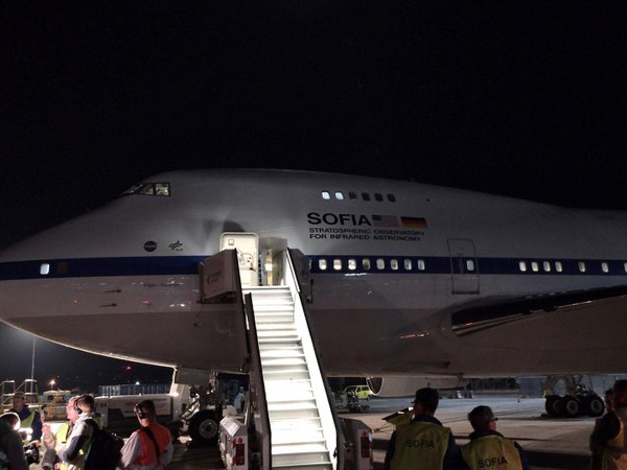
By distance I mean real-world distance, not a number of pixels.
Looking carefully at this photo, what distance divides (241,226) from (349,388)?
26422 millimetres

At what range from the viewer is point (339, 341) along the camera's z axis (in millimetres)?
10821

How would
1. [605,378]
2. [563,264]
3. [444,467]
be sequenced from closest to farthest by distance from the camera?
1. [444,467]
2. [563,264]
3. [605,378]

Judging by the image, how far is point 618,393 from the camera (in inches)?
179

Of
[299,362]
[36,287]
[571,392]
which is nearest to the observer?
[299,362]

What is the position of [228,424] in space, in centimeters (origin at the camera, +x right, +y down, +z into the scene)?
(-99, 220, 799)

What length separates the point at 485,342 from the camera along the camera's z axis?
36.7 ft

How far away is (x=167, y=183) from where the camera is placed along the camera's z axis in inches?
444

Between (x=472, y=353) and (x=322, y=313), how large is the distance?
8.99 feet

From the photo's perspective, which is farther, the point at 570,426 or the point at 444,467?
the point at 570,426

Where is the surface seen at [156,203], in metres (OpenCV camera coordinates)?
(-2.51, -0.51, 11.03)

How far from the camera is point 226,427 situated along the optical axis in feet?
25.9

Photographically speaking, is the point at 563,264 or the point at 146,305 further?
the point at 563,264

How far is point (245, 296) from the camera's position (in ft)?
30.5

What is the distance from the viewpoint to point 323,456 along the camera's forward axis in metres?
7.18

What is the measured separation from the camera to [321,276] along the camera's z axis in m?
10.8

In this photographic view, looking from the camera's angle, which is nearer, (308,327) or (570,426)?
(308,327)

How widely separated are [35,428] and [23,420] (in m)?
0.56

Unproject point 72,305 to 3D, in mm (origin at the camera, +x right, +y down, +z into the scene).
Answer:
(-3527, 1034, 10134)

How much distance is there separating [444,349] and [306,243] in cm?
293

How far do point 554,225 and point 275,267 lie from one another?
5609 millimetres

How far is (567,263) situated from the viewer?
12445 mm

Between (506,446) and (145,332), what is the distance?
24.3ft
